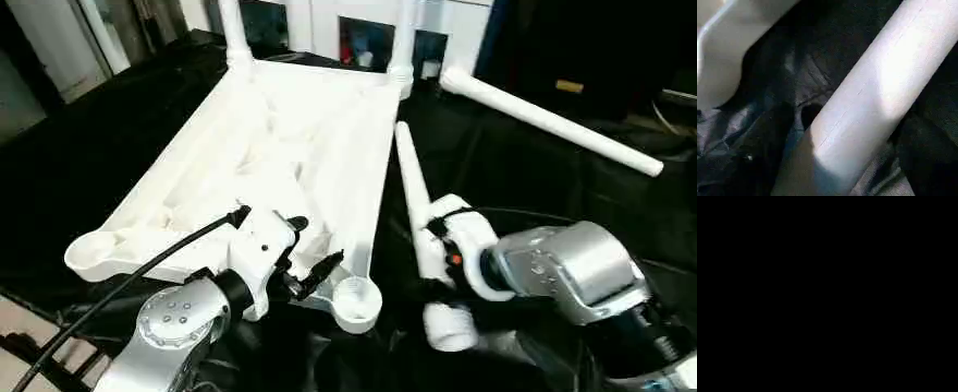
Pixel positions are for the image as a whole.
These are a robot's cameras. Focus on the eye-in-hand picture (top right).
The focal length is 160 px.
point (840, 130) z distance from camera (centimetres):
8
point (820, 48) or the leg located at (876, 82) farther away:
point (820, 48)
point (885, 116) z distance from camera (centimetres):
8
point (855, 130) range from camera (centimetres):
8
range to point (899, 64) (centimetres):
8
point (863, 110) distance from viewpoint (centimetres):
8
point (930, 106) z distance from camera (centimetres):
10
